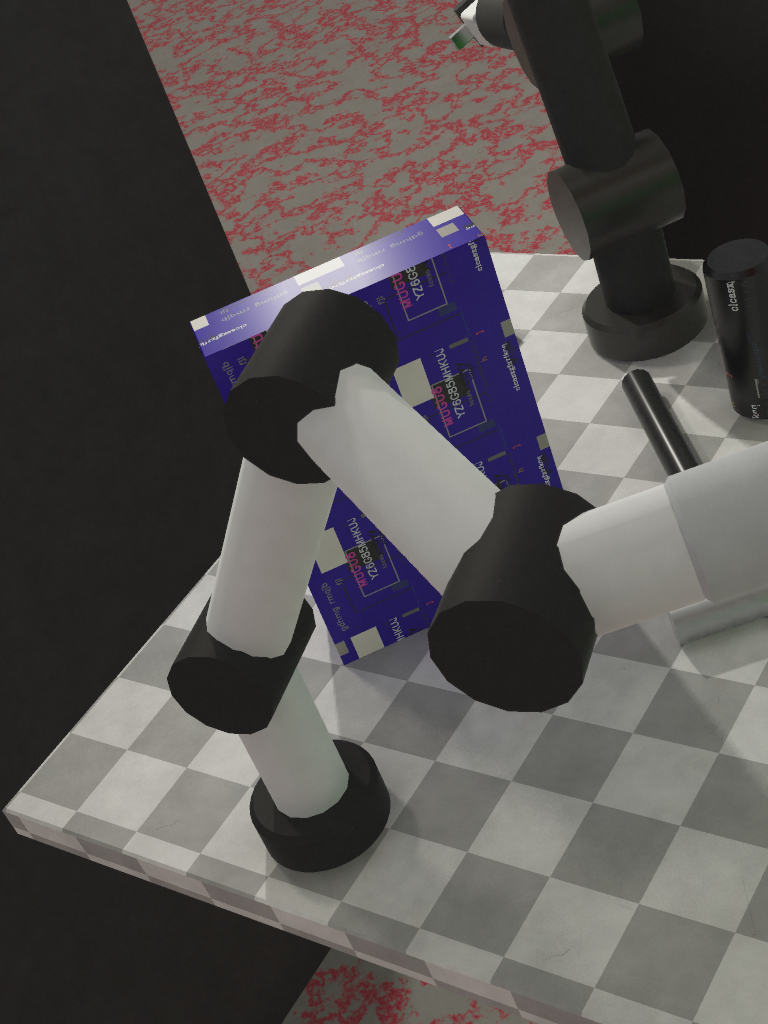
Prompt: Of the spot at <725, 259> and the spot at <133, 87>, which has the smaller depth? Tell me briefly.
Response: The spot at <725, 259>, it seems.

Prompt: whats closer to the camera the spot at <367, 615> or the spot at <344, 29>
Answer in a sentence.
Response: The closer one is the spot at <367, 615>.

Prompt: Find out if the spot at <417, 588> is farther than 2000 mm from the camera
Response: no

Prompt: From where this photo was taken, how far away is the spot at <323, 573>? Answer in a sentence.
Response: That's 1090 mm.

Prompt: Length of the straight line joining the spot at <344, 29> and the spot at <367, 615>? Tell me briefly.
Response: About 3915 mm, straight-line.

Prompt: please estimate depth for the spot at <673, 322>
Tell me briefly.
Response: 1294 mm, roughly.

